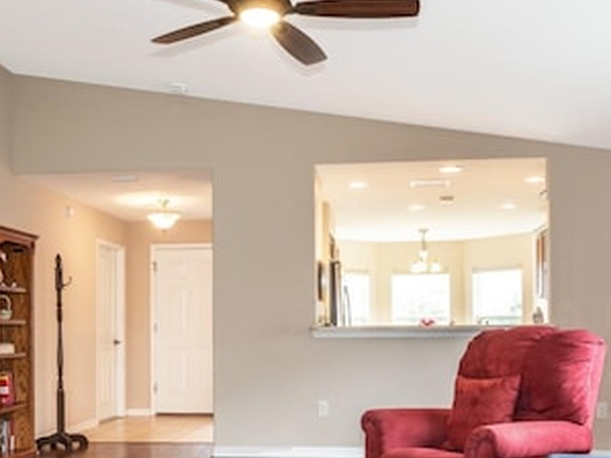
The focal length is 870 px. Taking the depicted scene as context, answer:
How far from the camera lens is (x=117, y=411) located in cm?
961

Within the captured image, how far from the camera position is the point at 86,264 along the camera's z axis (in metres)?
8.65

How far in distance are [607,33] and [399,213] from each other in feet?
23.0

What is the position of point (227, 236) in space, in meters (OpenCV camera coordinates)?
(-0.62, 0.06, 6.85)

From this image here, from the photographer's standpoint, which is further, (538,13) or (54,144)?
(54,144)

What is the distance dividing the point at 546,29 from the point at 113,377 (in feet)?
21.9

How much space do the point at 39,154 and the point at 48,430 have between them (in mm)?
2433

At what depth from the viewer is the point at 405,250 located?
1559 centimetres

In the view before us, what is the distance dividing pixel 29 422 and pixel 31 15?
307 cm

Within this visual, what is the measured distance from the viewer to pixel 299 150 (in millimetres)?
6858

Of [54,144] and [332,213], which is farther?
[332,213]

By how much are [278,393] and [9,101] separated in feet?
10.5

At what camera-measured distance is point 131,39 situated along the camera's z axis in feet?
18.8

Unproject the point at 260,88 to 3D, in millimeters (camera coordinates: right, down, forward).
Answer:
(-338, -1024, 6440)

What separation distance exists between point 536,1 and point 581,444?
2.00m

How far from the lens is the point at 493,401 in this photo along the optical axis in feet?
13.4

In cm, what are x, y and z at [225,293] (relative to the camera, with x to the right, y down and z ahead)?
(-63, 51, 681)

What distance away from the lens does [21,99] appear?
703 cm

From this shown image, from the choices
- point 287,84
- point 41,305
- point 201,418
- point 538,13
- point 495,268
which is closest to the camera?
point 538,13

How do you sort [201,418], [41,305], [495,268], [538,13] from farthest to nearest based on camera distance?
[495,268] > [201,418] > [41,305] > [538,13]

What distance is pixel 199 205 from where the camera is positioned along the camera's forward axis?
893 cm

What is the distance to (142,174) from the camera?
23.3 feet

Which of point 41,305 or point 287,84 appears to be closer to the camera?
point 287,84
